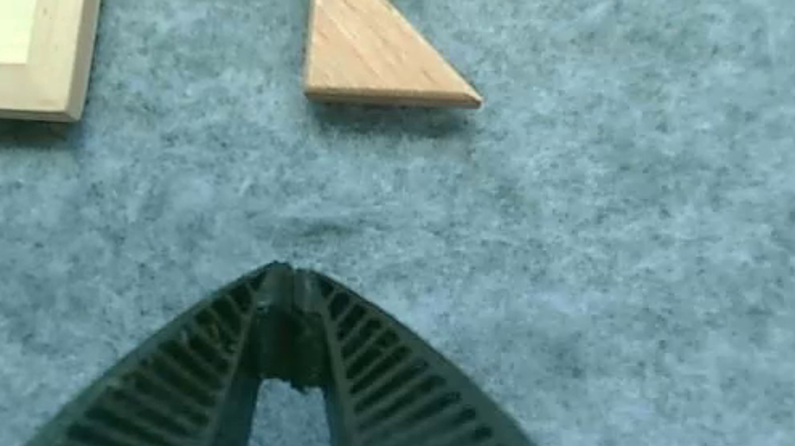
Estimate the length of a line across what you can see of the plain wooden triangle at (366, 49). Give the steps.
True size ≈ 2.5 cm
Endpoints: (314, 100), (402, 15)
Size in the image = sqrt((402 - 314)^2 + (100 - 15)^2) = 122 px
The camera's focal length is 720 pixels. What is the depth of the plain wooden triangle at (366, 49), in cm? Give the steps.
Distance = focal length * true size / size in the image = 720 * 2.5 / 122 = 14.8 cm
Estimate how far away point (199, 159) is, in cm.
14.9
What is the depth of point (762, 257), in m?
0.144
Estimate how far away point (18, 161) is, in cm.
15.0
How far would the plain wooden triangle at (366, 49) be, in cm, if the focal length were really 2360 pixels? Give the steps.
Distance = focal length * true size / size in the image = 2360 * 2.5 / 122 = 48.4 cm
